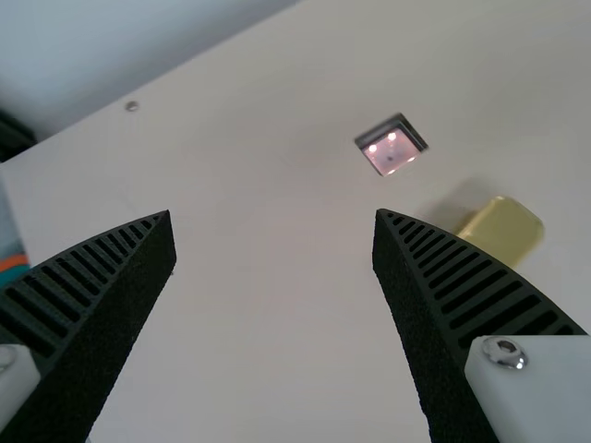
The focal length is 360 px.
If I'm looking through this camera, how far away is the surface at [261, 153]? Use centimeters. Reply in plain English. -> The image puts the surface at [261, 153] at a depth of 39.8 centimetres.
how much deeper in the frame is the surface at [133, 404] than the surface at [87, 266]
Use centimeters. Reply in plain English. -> The distance from the camera to the surface at [133, 404] exceeds that to the surface at [87, 266] by 23.3 centimetres.
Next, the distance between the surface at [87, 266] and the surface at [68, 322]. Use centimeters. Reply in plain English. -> A string stretched from the surface at [87, 266] to the surface at [68, 322] would measure 2.2 centimetres.
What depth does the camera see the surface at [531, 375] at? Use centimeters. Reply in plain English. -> The distance from the camera to the surface at [531, 375] is 6.2 centimetres.
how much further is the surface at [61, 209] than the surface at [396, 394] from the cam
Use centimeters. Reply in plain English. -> Taking the surface at [396, 394] as the reference, the surface at [61, 209] is farther away by 8.6 centimetres.
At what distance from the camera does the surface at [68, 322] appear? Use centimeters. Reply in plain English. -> Relative to the camera, the surface at [68, 322] sits at a depth of 7.8 centimetres.
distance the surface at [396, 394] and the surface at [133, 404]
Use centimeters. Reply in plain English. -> The surface at [396, 394] and the surface at [133, 404] are 24.0 centimetres apart.
